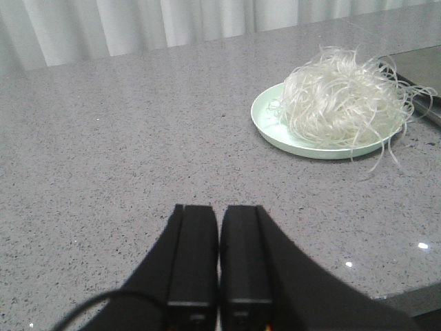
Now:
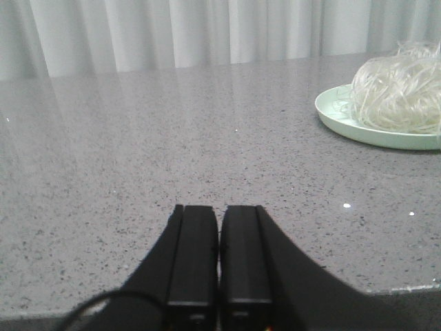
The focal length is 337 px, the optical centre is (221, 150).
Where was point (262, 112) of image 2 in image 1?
[204, 119]
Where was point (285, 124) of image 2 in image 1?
[226, 134]
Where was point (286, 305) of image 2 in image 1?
on the gripper
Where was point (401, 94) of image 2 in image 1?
[321, 114]
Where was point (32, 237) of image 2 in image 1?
[8, 305]
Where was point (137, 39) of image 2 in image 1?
[64, 29]
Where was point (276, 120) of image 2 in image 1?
[218, 129]
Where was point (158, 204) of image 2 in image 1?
[119, 250]
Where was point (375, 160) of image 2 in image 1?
[303, 174]
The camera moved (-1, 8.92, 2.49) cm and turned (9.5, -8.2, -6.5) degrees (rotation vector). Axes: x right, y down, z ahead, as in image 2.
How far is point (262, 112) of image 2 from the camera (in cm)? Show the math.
Match in image 1: (204, 119)
Lens distortion: small
Corrected for the turn = (204, 119) rotated by (-9.5, 8.2, 6.5) degrees = (253, 176)
Shift in y = 176 - 112 = 64 px
Pixels from centre = 176 - 150 = 26 px
Depth = (focal length * move down - pixels from centre * move ahead) / shift = (337 * 8.92 - 26 * 2.49) / 64 = (3006.04 - 64.74) / 64 = 2941.3 / 64 = 46.0 cm
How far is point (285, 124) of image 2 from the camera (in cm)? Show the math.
Match in image 1: (226, 134)
Lens distortion: small
Corrected for the turn = (226, 134) rotated by (-9.5, 8.2, 6.5) degrees = (273, 194)
Shift in y = 194 - 124 = 70 px
Pixels from centre = 194 - 150 = 44 px
Depth = (focal length * move down - pixels from centre * move ahead) / shift = (337 * 8.92 - 44 * 2.49) / 70 = (3006.04 - 109.56) / 70 = 2896.48 / 70 = 41.4 cm
